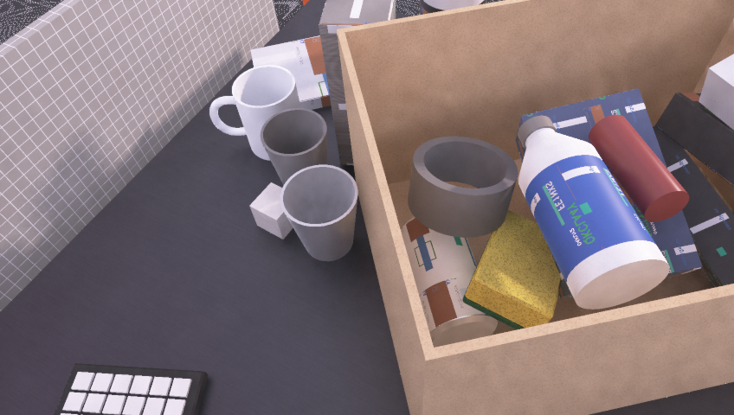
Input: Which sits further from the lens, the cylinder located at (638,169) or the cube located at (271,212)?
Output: the cube
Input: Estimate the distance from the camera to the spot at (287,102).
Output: 0.612 m
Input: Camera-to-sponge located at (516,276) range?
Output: 0.454 m
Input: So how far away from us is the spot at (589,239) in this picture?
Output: 0.359 m
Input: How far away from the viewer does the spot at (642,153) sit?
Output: 0.405 m
